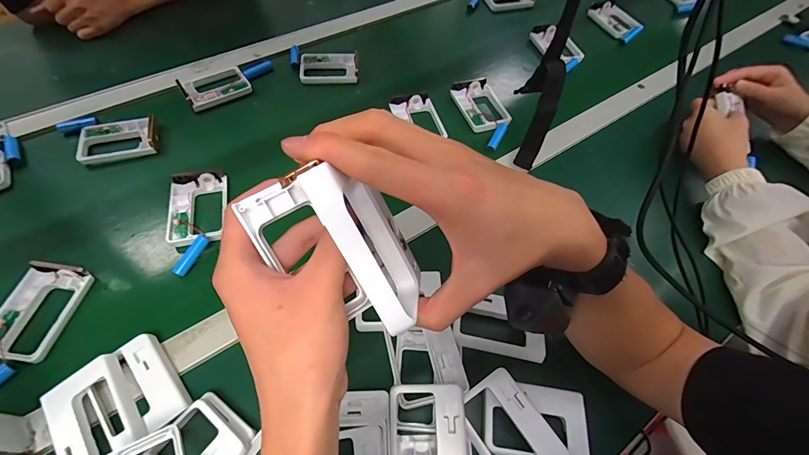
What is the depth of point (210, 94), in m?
0.58
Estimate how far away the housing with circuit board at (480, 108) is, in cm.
59.7
